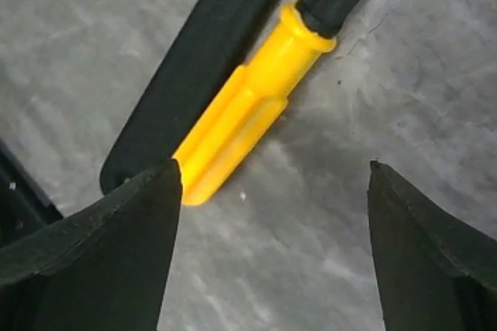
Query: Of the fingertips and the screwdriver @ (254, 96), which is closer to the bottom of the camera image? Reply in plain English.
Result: The fingertips are closer to the bottom edge than the screwdriver @ (254, 96).
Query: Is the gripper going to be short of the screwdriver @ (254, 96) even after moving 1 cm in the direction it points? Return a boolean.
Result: true
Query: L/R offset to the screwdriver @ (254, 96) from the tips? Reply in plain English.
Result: About 0.6 cm left.
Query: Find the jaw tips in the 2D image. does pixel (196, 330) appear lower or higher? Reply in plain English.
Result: In the 2D image, pixel (196, 330) appears lower than the jaw tips.
